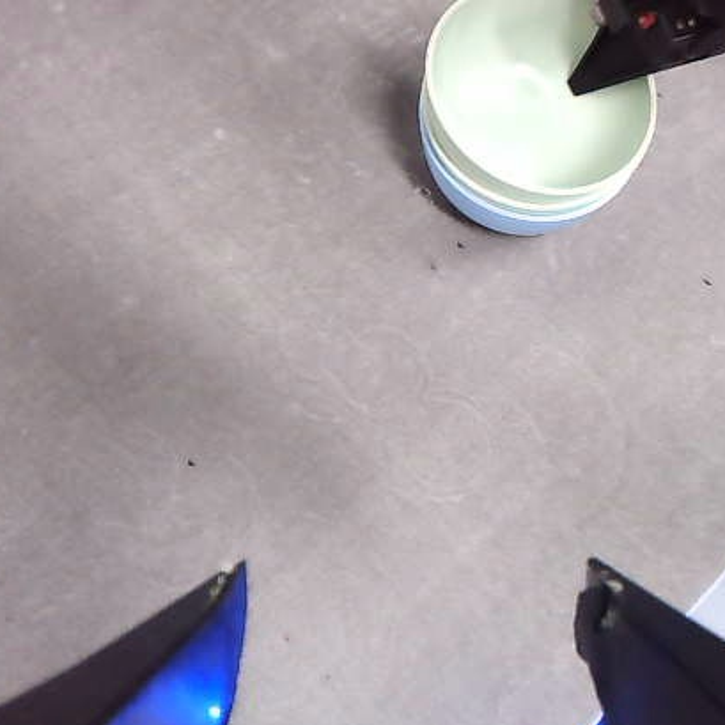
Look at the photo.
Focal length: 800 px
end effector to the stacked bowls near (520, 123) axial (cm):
43
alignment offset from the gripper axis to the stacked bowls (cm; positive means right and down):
(7, -7)
